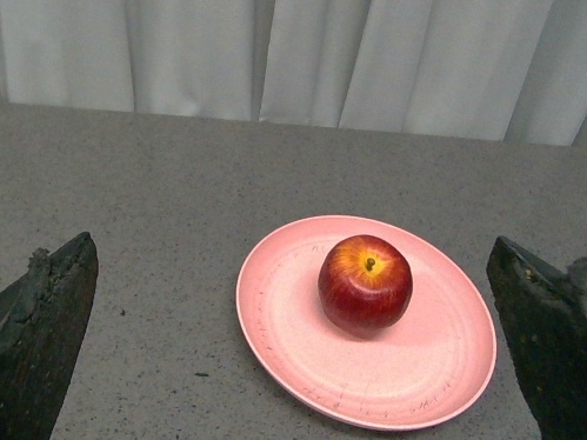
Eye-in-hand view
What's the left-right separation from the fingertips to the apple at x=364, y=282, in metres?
0.086 right
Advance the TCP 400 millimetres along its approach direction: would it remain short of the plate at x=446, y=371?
no
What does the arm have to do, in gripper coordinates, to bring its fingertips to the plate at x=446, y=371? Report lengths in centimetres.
15.6 right / 27.3 down / 16.9 forward
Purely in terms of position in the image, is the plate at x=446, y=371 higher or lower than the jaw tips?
lower
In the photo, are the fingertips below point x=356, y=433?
no
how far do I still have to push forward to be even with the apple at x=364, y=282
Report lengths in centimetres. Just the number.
20.2
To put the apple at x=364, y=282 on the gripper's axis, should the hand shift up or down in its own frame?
down
